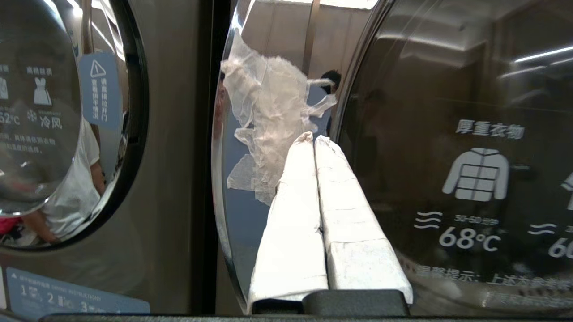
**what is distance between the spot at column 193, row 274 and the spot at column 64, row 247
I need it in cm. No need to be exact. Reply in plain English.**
Going straight from the spot at column 193, row 274 to the spot at column 64, row 247 covers 21 centimetres.

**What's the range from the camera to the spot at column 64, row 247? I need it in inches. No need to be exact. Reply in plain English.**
The range from the camera to the spot at column 64, row 247 is 18 inches.

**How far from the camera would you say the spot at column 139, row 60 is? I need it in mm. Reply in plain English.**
Measured from the camera, the spot at column 139, row 60 is 368 millimetres away.

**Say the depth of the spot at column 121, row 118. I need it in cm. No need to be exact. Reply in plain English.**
The spot at column 121, row 118 has a depth from the camera of 39 centimetres.

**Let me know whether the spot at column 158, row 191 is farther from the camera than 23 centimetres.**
Yes.

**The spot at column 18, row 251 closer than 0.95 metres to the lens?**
Yes.

